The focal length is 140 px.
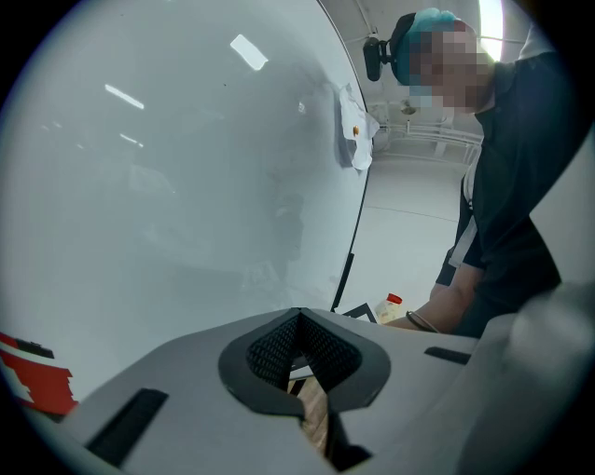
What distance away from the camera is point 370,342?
0.190 ft

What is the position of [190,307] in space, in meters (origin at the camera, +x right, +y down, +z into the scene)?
(-0.099, 0.065, 0.103)

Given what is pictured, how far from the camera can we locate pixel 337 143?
0.269 meters

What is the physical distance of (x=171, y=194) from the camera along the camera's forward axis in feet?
0.259

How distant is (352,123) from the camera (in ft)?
1.034

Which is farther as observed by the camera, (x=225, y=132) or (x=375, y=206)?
(x=375, y=206)

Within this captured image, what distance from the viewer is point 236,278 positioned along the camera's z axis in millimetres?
144

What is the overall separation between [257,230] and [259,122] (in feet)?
0.391

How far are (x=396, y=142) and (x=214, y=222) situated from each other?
9.063 ft

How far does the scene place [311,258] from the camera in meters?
0.280

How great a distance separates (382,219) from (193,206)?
222.2cm

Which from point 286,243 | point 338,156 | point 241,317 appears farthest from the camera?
point 338,156

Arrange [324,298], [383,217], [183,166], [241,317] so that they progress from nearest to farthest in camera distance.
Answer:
[183,166]
[241,317]
[324,298]
[383,217]

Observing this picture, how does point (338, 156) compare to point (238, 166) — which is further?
point (338, 156)

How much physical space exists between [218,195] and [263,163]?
0.062 metres

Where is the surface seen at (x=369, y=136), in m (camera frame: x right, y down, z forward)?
(0.284, -0.398, 0.447)

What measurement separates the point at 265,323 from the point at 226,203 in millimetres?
105

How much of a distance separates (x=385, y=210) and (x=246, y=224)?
224.2cm

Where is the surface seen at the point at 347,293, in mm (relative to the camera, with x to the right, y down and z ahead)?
(684, 774, 1788)

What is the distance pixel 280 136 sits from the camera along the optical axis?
0.149m

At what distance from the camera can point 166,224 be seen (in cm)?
8.1

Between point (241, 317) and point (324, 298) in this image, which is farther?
point (324, 298)

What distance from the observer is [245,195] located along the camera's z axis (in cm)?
13.4
